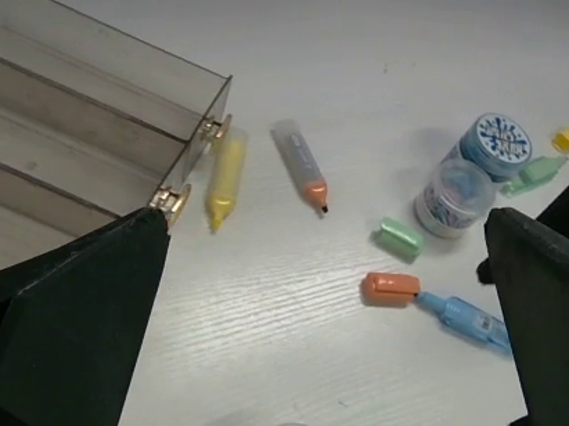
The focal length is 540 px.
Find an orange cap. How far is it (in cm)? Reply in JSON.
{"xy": [392, 289], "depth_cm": 45.0}
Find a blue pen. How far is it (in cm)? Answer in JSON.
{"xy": [457, 316], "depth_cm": 45.9}
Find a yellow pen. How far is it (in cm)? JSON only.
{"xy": [233, 150], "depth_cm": 48.3}
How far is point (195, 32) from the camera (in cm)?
56.3
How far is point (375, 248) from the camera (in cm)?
48.6
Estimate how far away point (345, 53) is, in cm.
62.1
